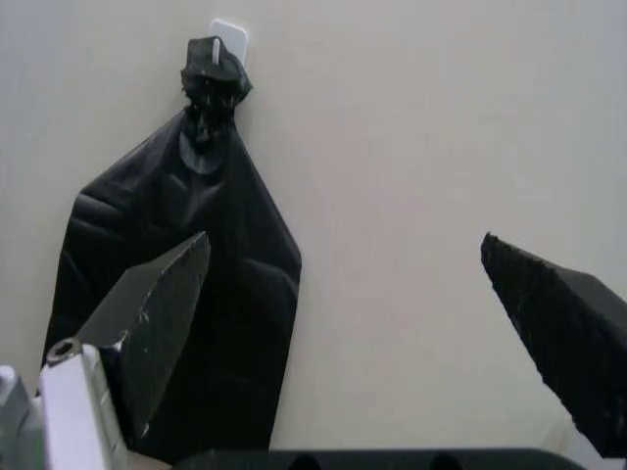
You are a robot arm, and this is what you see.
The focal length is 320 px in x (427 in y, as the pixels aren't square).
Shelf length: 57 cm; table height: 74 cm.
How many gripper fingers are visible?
two
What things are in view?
A black plastic bag, a white hook, a pale wall and the gripper's dark fingers.
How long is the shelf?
57 cm
What's the depth to the wall at [345, 244]? A rough figure will do.
approximately 421 mm
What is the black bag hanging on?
a white hook on the wall
